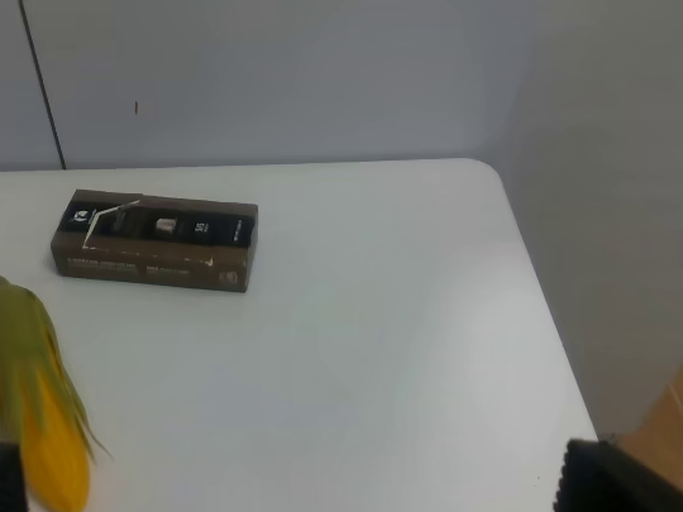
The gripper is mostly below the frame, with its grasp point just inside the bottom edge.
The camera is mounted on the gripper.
* **the corn sideways correction:** 15.0 cm left
* **the corn along-axis offset from the fingertips:** 31.6 cm
